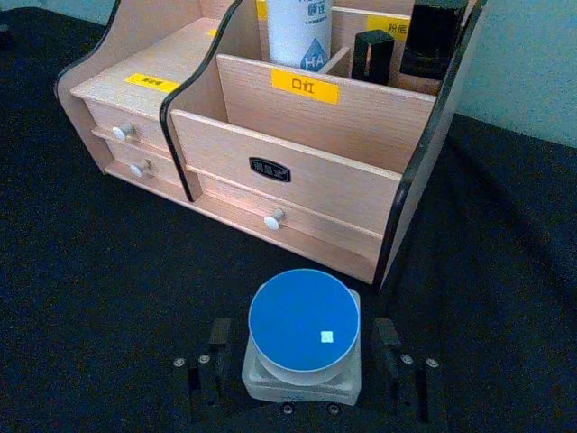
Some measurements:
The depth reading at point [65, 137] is 38.8 centimetres.
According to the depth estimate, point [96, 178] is 33.8 centimetres from the camera.
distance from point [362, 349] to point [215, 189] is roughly 16.3 centimetres
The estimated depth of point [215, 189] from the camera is 28.8 centimetres.
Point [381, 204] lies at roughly 19.9 centimetres from the camera.
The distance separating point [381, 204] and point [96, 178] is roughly 27.5 centimetres.
